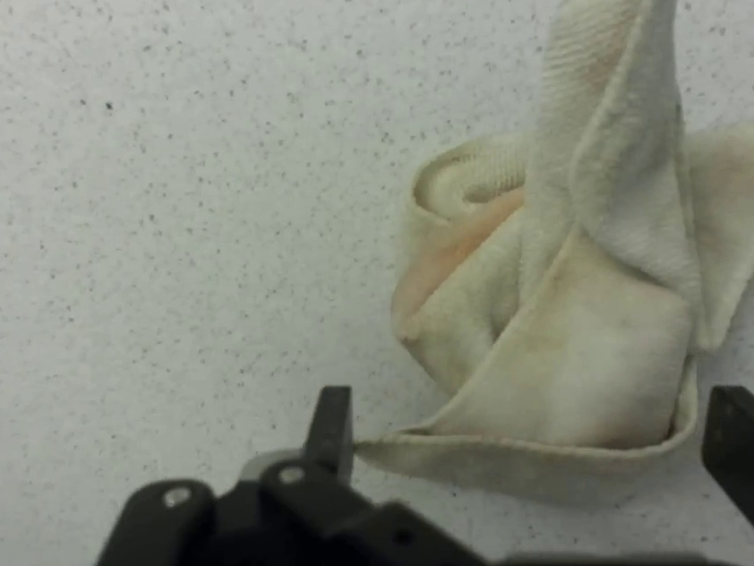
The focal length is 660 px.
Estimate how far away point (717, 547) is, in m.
0.276
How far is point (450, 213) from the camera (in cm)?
24.1
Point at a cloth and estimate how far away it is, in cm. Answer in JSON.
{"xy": [596, 222], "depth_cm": 19.4}
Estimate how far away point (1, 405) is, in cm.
32.7
